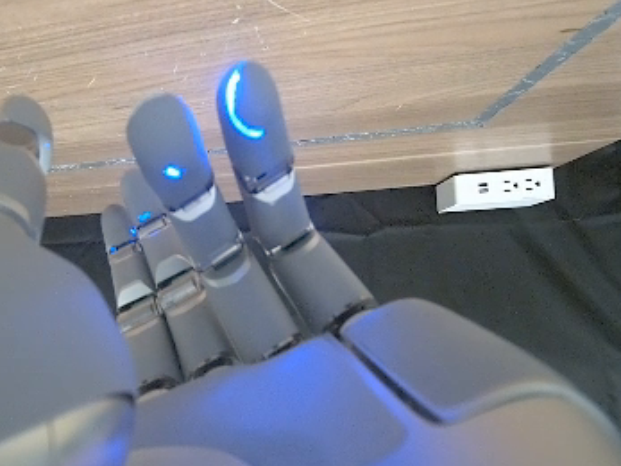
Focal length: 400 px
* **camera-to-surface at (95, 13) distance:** 227mm
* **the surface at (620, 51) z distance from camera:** 387mm
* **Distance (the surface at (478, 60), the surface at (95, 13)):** 284mm
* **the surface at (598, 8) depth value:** 324mm
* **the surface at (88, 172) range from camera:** 482mm
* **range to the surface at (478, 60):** 364mm
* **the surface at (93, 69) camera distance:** 277mm
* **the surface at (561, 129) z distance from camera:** 555mm
